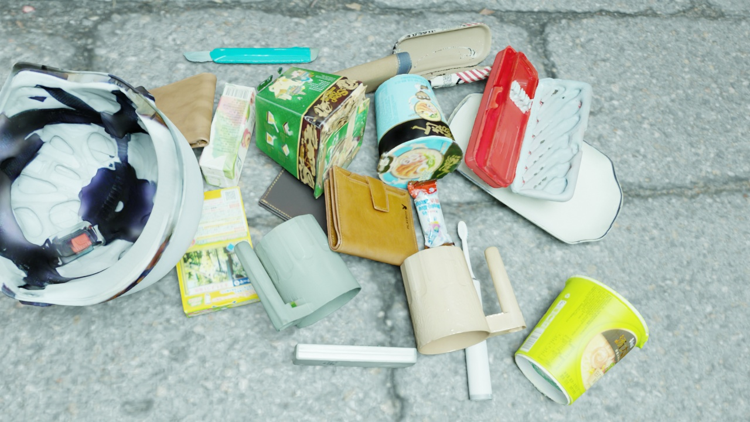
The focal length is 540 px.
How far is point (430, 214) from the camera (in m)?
0.679
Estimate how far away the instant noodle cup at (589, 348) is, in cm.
63.2
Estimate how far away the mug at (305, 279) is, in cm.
59.3
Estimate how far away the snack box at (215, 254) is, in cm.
62.4
